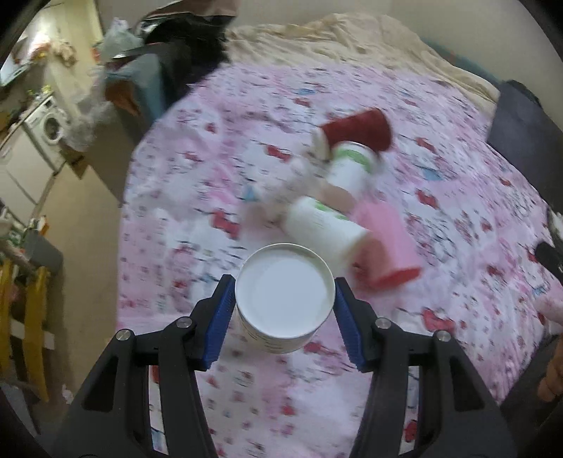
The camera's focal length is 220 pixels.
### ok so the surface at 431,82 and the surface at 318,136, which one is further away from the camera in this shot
surface at 431,82

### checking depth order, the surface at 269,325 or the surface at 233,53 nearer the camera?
surface at 269,325

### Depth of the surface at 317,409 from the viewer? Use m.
0.15

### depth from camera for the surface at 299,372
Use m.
0.19

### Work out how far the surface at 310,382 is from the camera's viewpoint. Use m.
0.18

